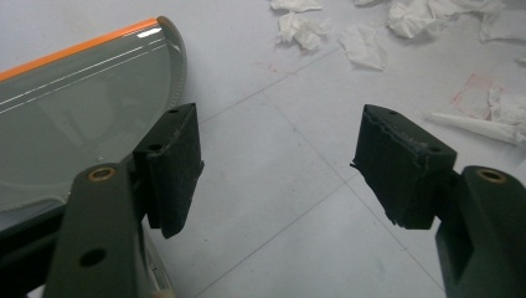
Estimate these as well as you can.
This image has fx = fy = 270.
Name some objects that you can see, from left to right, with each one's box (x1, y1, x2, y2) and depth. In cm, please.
- gray dustpan: [0, 17, 186, 212]; 19.2 cm
- crumpled white tissue: [279, 12, 330, 50]; 23.8 cm
- crumpled white tissue: [340, 25, 387, 70]; 23.3 cm
- crumpled white tissue: [388, 0, 438, 38]; 23.5 cm
- crumpled white tissue: [428, 87, 526, 145]; 19.2 cm
- crumpled white tissue: [480, 10, 526, 41]; 24.4 cm

